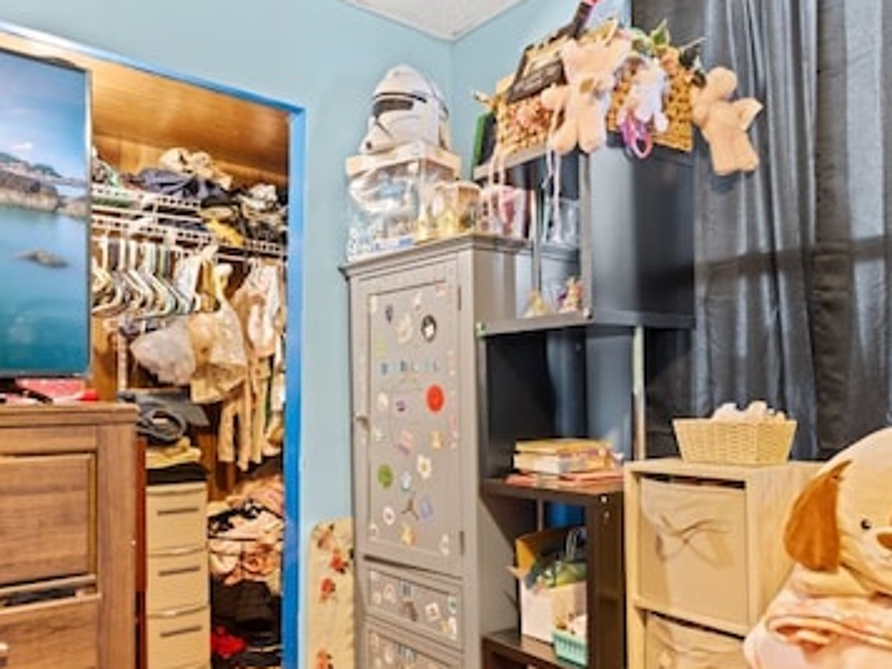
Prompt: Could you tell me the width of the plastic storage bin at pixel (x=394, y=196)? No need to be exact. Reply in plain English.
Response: Approximately 1 foot.

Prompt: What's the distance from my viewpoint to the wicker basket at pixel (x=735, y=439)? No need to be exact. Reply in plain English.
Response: The wicker basket at pixel (x=735, y=439) sits about 5 feet away.

